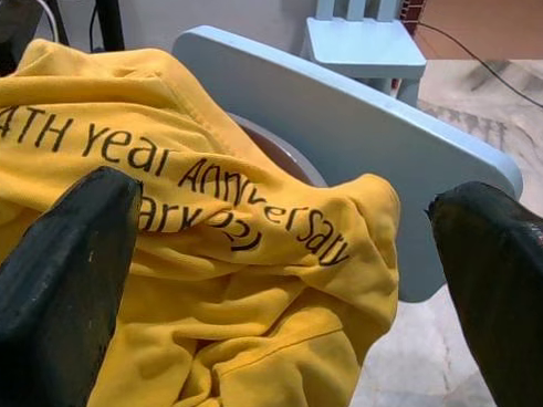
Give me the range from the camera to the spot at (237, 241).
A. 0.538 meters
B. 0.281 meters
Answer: B
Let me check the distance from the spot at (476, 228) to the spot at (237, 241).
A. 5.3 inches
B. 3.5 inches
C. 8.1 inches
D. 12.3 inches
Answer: C
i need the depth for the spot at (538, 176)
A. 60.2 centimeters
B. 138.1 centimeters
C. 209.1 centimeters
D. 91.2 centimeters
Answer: B
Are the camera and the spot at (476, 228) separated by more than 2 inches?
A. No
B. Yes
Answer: B
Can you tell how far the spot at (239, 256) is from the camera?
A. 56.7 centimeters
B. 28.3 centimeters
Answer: B
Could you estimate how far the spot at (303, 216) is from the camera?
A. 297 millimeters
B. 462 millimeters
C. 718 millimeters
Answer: A
